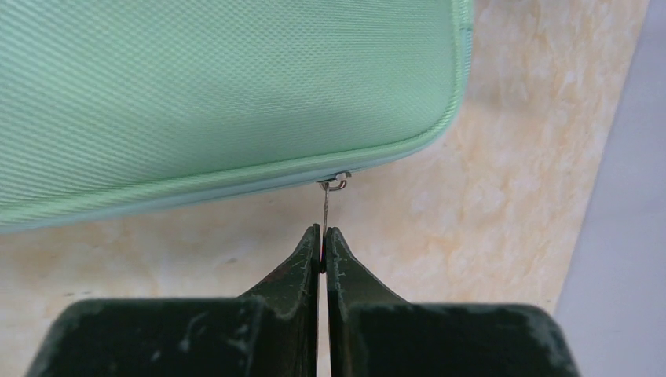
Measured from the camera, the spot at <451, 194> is 28.5 cm away.
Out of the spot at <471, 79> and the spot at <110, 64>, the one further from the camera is the spot at <471, 79>.
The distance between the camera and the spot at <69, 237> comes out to 16.9 cm.
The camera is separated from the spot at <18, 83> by 8.5 cm.
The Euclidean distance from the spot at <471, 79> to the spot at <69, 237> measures 28.3 cm.
